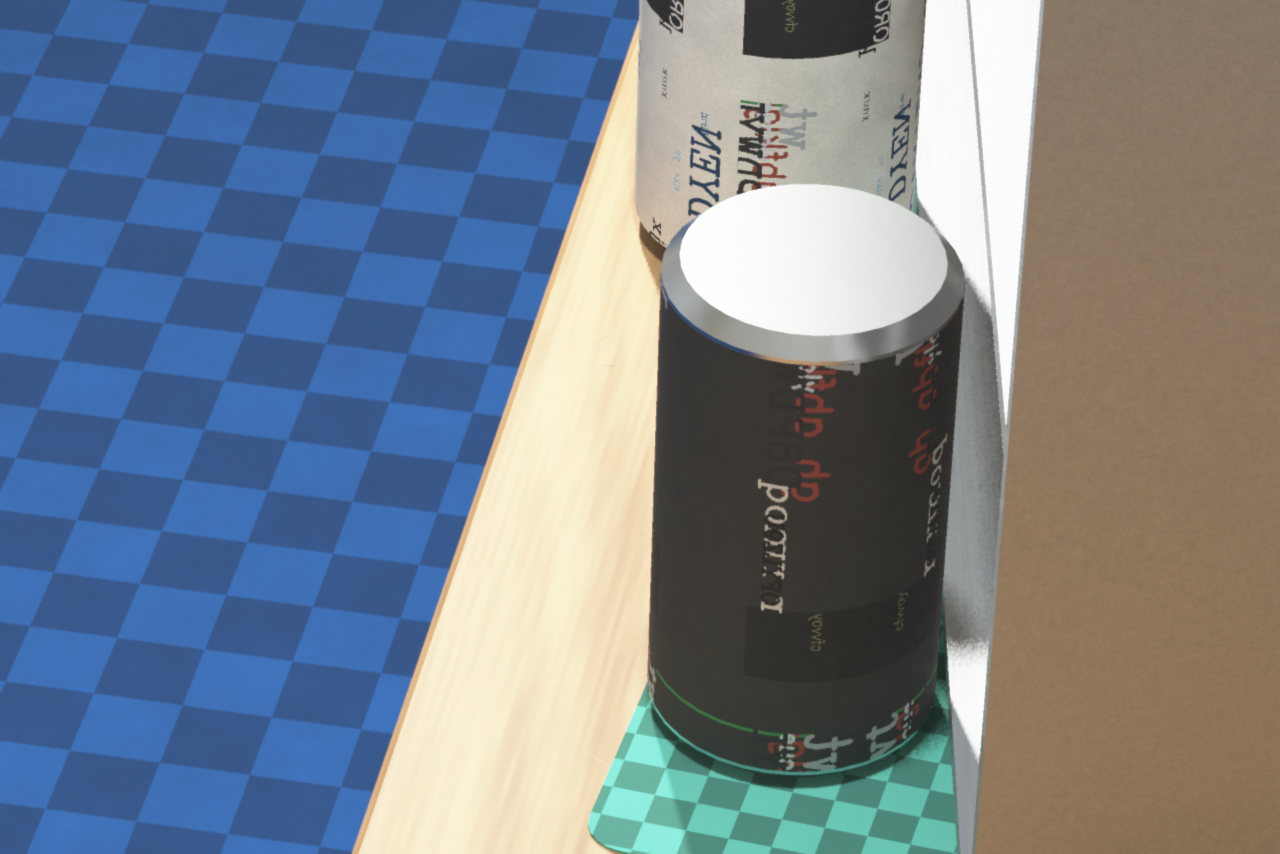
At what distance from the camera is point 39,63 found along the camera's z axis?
9.825 ft

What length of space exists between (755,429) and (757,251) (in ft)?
0.133

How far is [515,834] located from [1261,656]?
0.187 metres

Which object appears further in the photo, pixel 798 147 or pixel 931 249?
pixel 798 147

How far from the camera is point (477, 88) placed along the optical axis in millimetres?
2985

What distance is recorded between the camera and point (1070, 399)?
3.521 ft

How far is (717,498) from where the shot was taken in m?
1.180

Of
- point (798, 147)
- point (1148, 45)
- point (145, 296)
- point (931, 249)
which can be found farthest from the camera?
point (145, 296)

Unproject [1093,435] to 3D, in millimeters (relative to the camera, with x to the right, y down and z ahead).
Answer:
(90, 2, 1078)

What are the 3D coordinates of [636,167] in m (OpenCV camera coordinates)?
(-0.001, -0.066, 1.390)

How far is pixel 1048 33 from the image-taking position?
102.3cm

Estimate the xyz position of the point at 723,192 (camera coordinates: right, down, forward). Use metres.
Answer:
(0.021, -0.059, 1.360)

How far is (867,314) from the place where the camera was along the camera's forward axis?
115.8 cm

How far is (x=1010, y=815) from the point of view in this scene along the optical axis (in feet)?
3.730

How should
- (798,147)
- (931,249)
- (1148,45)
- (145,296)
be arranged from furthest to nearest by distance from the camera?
(145,296) → (798,147) → (931,249) → (1148,45)

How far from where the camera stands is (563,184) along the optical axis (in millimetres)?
2911

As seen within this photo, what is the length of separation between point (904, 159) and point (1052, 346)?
1.026ft

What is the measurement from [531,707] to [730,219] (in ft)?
0.430

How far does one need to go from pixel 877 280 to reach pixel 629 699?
133 mm

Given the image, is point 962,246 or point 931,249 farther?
point 962,246

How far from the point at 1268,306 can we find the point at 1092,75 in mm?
65

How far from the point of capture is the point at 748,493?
46.25 inches
